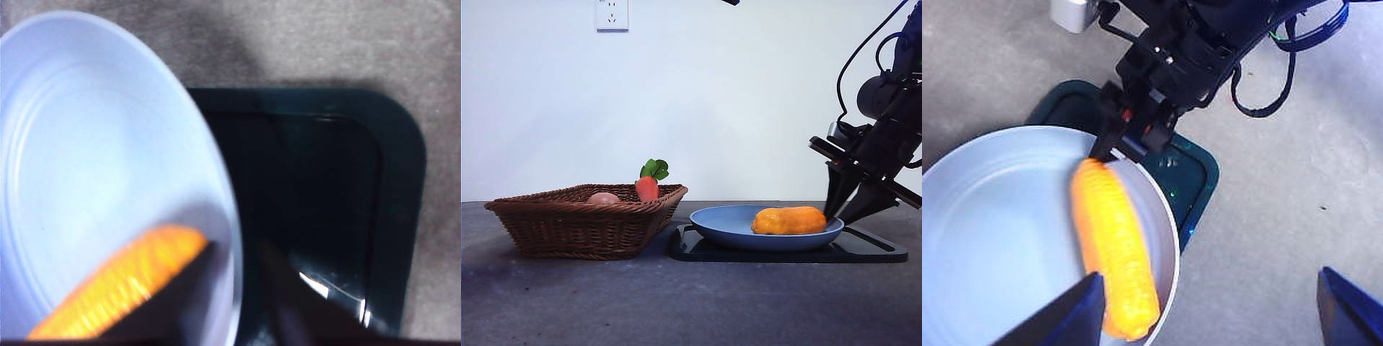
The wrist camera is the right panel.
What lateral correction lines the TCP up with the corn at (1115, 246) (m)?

0.072 meters left.

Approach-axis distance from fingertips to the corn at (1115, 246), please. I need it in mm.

230 millimeters.

